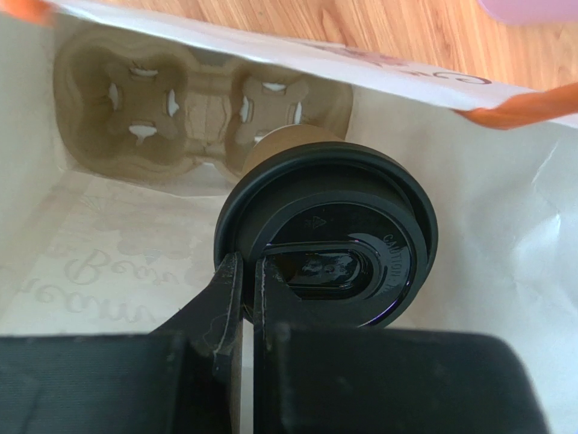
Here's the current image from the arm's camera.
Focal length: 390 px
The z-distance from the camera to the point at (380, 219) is 133 mm.
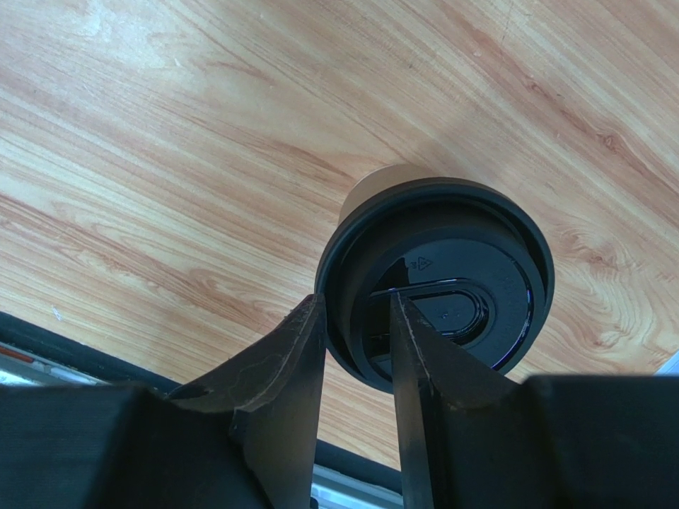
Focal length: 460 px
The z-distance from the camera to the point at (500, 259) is 148 mm.
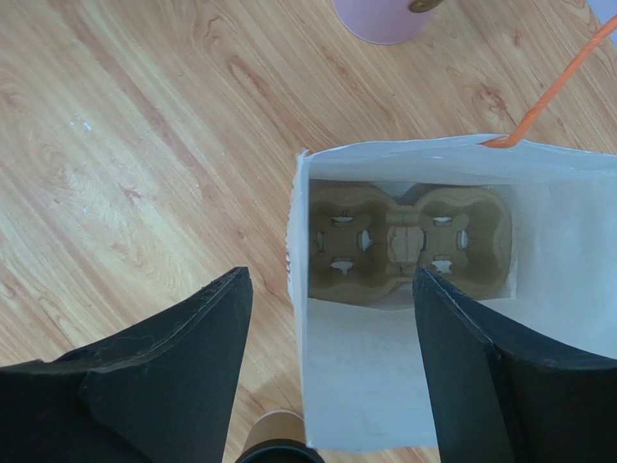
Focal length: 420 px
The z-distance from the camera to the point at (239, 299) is 134 mm.
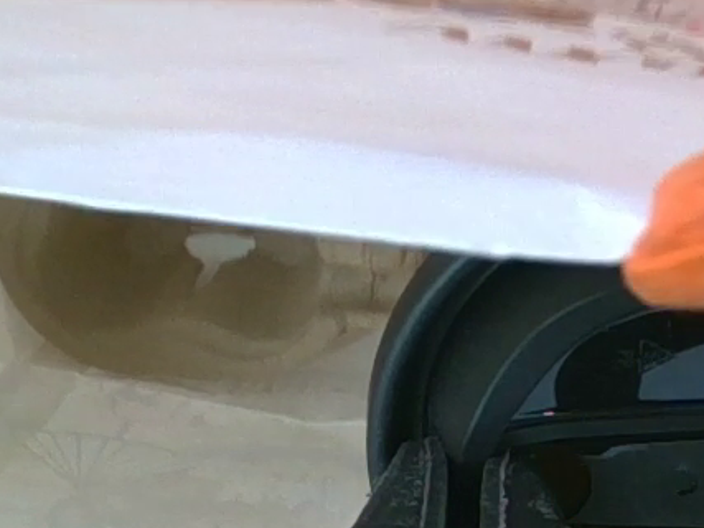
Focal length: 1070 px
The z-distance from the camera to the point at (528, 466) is 134 mm.
